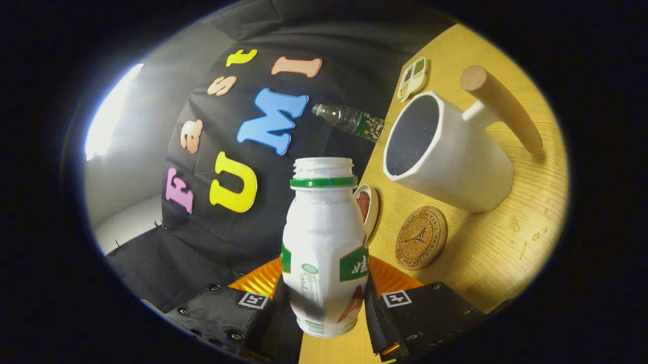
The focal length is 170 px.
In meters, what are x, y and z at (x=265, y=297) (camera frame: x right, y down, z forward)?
(-0.033, 0.063, 0.062)

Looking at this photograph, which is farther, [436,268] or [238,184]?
[238,184]

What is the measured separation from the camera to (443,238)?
0.132 m

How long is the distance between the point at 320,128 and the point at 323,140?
0.216ft

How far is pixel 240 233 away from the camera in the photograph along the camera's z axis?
0.758 metres

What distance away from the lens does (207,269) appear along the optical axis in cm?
64.3

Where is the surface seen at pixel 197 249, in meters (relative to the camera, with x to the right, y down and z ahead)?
(-0.827, 0.444, 0.723)

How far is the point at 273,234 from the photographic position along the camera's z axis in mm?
761

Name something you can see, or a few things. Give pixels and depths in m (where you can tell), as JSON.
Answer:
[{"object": "bottle", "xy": [324, 247], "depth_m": 0.079}, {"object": "cup", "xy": [445, 156]}, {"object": "table", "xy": [506, 243]}, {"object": "small dish", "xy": [365, 205]}, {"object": "cork coaster", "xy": [421, 237]}]

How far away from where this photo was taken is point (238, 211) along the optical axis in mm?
757

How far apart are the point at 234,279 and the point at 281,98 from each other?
1.130 meters

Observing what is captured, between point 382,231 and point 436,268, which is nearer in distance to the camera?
point 436,268

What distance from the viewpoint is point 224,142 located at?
71.2 cm

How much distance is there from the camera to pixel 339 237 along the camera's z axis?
0.269ft

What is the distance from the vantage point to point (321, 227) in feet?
0.270

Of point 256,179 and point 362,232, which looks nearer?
point 362,232

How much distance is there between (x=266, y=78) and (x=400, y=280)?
99.9cm

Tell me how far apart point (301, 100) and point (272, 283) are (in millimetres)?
802
